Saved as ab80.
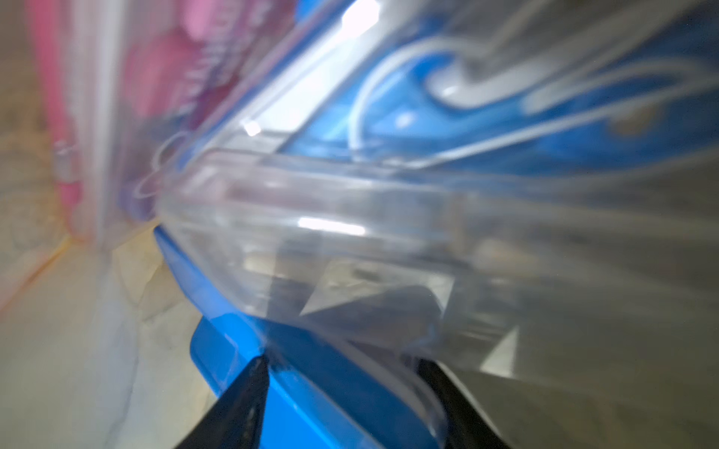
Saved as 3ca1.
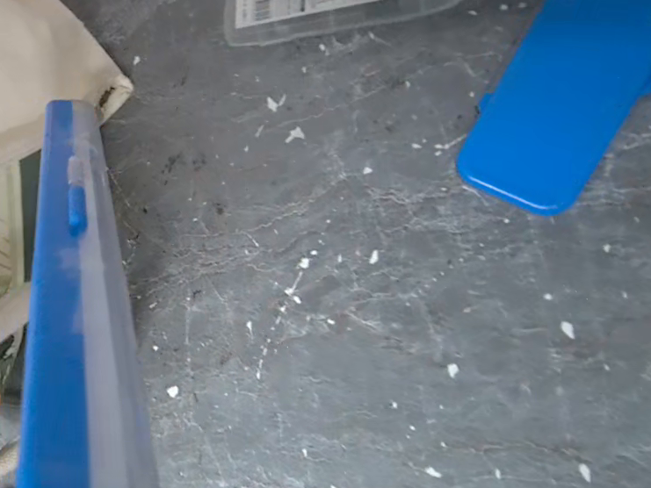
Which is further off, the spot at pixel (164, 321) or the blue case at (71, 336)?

The spot at pixel (164, 321).

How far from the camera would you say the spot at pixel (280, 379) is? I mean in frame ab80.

8.6cm.

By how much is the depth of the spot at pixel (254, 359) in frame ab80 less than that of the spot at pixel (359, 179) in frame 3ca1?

28.5cm.

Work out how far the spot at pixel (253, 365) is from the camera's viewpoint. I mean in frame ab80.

7.9cm.

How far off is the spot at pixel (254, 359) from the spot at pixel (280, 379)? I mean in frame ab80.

1.2cm.

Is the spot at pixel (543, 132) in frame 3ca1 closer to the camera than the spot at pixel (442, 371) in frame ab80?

No.

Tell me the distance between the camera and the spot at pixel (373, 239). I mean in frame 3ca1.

36.3cm.

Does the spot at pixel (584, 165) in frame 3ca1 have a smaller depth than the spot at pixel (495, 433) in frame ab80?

No.

